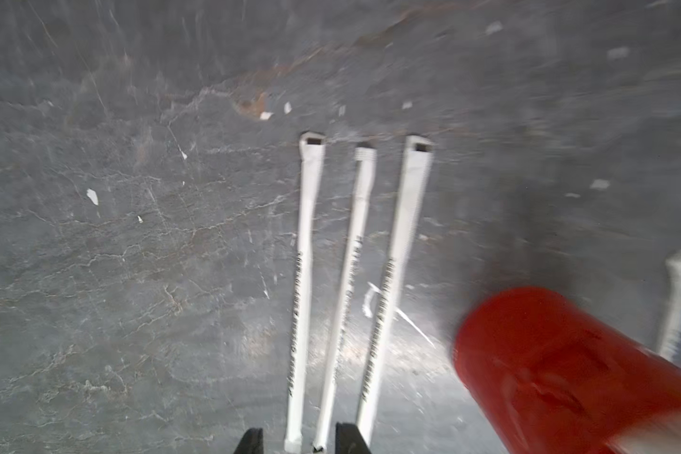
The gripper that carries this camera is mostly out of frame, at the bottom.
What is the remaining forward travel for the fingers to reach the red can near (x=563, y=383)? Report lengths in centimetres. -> about 5 cm
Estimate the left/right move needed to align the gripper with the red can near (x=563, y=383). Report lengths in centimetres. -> 12 cm to the right
